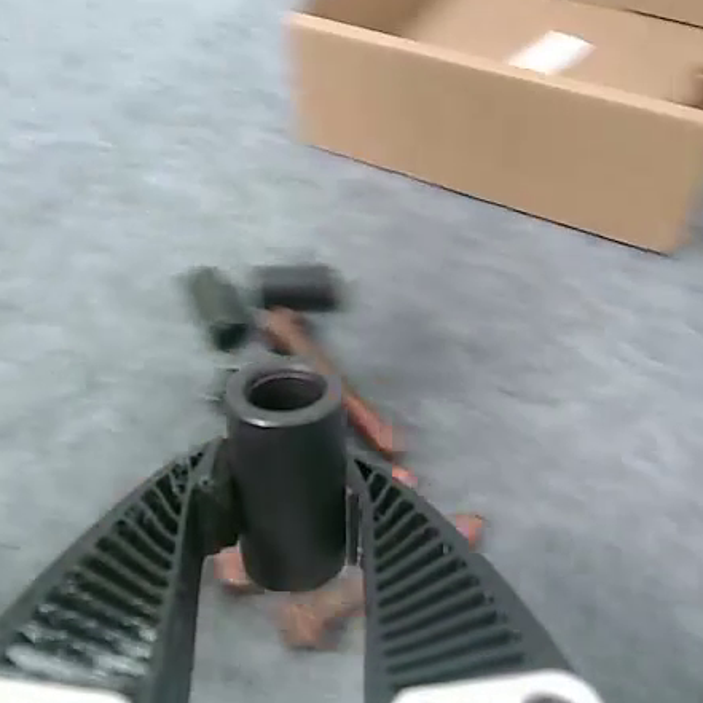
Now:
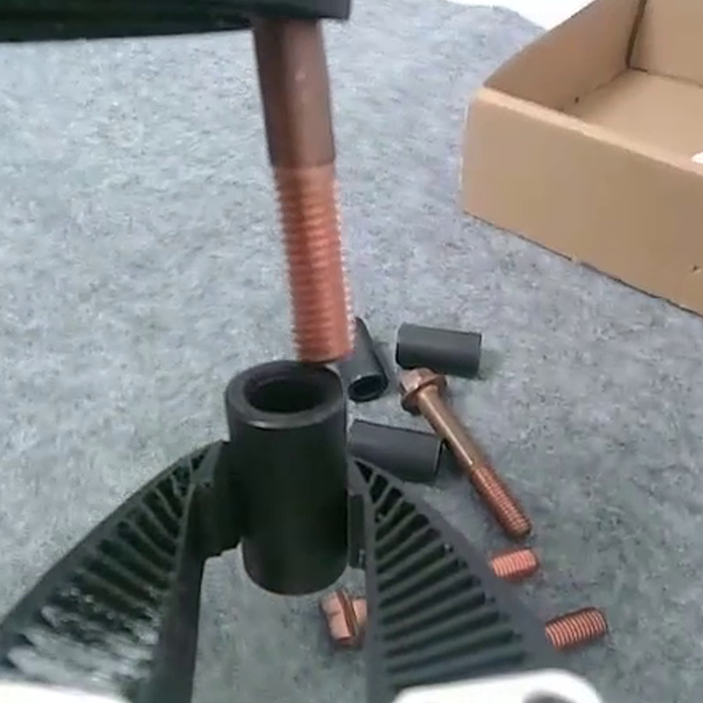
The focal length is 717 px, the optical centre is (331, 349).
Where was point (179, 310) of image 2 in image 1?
[30, 286]
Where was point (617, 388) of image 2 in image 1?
[471, 299]
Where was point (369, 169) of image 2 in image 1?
[205, 113]
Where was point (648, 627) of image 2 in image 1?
[521, 517]
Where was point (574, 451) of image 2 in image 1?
[436, 367]
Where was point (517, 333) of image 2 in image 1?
[369, 260]
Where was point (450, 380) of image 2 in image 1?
[316, 316]
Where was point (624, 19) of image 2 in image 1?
out of view
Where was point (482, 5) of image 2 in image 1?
out of view
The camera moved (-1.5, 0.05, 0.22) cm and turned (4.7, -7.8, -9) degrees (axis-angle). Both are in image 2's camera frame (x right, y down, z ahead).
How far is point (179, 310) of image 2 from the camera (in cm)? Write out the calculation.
In image 1: (30, 286)
Lens distortion: small
Without the rotation = (30, 286) rotated by (-4.7, 7.8, 9) degrees = (149, 310)
Shift in x = 149 - 179 = -30 px
Pixels from centre = 149 - 331 = -182 px
Depth = (focal length * move right - pixels from centre * move ahead) / shift = (717 * (-1.5) - (-182) * 0.22) / (-30) = (-1075.5 - (-40.04)) / (-30) = -1035.46 / (-30) = 34.5 cm
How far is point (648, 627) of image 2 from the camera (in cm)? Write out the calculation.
In image 1: (521, 517)
Lens distortion: small
Without the rotation = (521, 517) rotated by (-4.7, 7.8, 9) degrees = (600, 627)
Shift in x = 600 - 648 = -48 px
Pixels from centre = 600 - 331 = 269 px
Depth = (focal length * move right - pixels from centre * move ahead) / shift = (717 * (-1.5) - 269 * 0.22) / (-48) = (-1075.5 - 59.18) / (-48) = -1134.68 / (-48) = 23.6 cm
